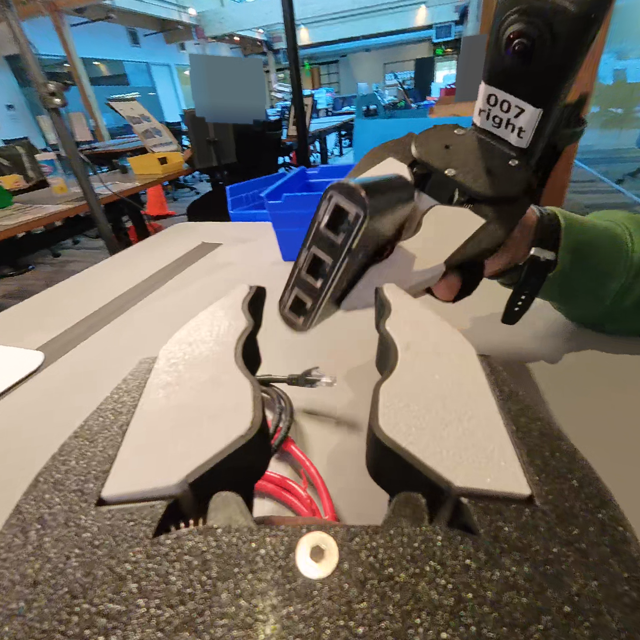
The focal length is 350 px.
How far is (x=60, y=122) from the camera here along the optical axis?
584 mm

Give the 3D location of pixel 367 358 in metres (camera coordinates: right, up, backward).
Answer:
(0.044, -0.035, -0.326)

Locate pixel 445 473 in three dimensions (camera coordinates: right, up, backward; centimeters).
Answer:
(2.3, -2.8, -6.5)

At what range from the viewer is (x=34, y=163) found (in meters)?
2.943

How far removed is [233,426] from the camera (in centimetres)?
7.3

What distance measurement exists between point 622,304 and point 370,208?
281 mm

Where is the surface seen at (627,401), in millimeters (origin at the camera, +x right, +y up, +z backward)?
(223, -59, -256)

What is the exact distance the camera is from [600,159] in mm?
4308

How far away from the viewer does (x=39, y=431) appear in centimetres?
28.6

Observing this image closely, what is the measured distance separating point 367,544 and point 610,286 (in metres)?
0.329

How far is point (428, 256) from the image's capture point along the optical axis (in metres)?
0.175

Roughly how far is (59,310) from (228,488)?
52.1cm

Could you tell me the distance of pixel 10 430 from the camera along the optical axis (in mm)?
291

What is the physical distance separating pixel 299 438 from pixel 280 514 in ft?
0.181

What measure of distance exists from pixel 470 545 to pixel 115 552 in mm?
53

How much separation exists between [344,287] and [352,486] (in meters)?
0.134

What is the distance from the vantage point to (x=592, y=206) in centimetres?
316.4

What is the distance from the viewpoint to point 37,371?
0.357 meters
